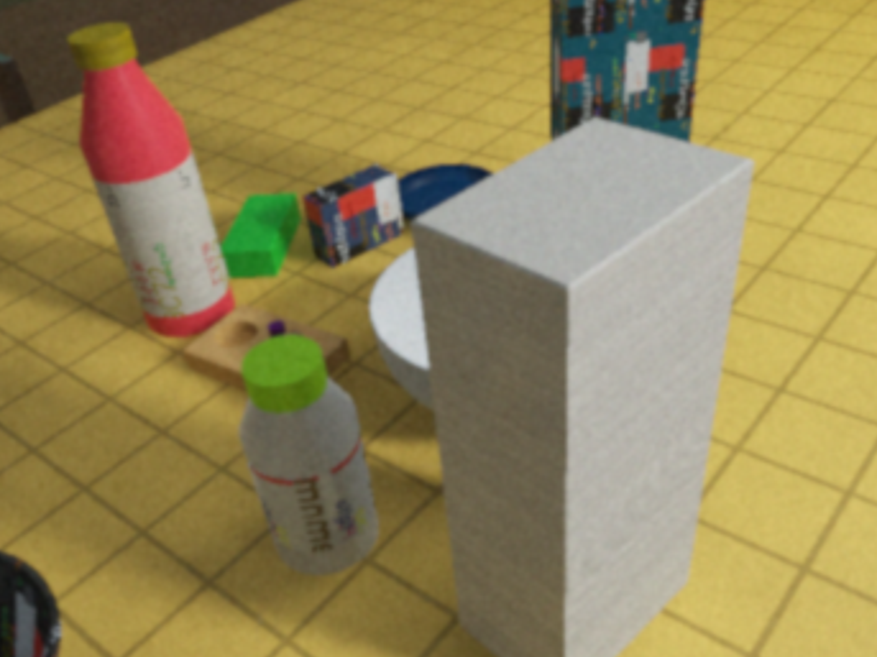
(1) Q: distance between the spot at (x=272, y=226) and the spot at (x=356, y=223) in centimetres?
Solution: 5.7 centimetres.
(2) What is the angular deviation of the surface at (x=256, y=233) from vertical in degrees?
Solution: 90 deg.
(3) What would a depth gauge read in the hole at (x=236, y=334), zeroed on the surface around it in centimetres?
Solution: 0.8 centimetres.
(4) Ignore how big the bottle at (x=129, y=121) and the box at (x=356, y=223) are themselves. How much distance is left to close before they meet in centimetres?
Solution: 6.0 centimetres.
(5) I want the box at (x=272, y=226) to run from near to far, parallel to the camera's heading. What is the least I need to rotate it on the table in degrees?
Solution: 9 deg.
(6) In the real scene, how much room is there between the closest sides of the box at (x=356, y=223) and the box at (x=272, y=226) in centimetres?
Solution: 2.0 centimetres.
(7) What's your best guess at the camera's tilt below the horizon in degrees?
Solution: 36 deg.
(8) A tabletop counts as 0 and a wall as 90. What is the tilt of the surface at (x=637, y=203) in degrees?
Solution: 0 deg.
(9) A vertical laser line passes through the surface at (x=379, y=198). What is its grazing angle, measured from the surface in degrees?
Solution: 1 deg.
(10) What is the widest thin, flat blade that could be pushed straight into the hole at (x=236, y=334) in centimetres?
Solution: 2.5 centimetres.
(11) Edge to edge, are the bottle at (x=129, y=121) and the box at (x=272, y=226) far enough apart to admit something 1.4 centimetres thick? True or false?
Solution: False.
